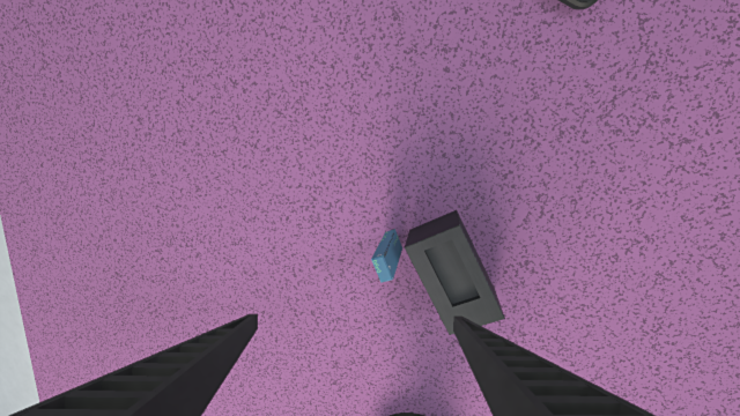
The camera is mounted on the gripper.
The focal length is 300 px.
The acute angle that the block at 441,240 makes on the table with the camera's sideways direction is 62 deg.
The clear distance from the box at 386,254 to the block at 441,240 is 1.1 centimeters.
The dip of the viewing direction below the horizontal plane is 71 deg.
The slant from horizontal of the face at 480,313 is 0 deg.
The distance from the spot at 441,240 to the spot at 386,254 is 3.8 centimeters.
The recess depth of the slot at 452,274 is 0.4 centimeters.
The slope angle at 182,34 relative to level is 0 deg.
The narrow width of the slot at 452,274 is 2.0 centimeters.
